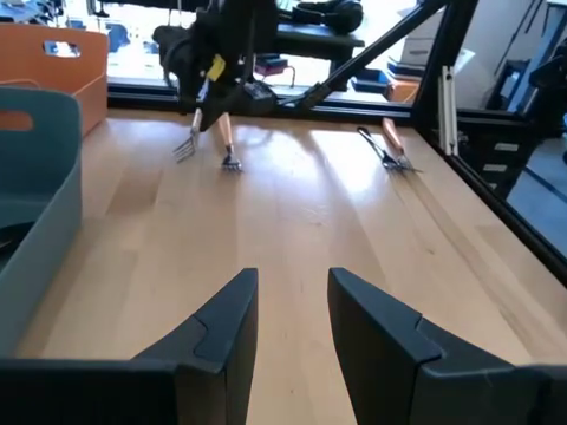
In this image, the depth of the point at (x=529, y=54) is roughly 120.1 inches.
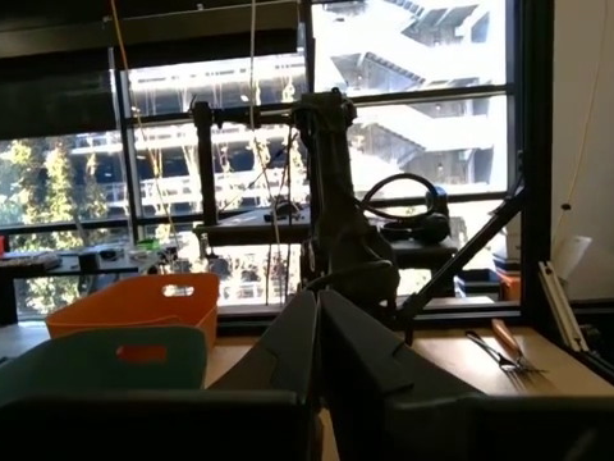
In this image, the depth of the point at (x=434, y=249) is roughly 46.4 inches.
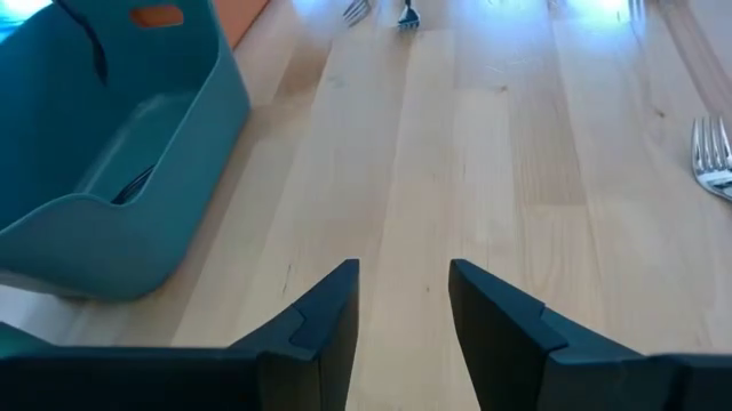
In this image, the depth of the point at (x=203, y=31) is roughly 13.7 inches.
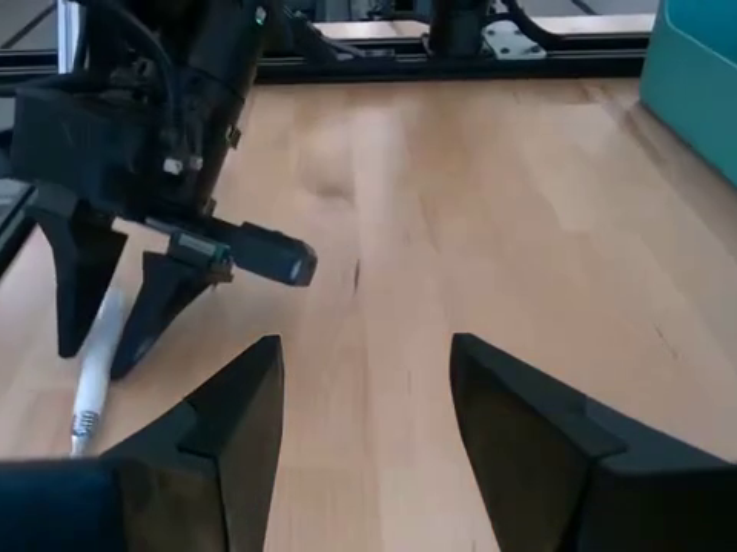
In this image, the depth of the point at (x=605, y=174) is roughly 15.7 inches.
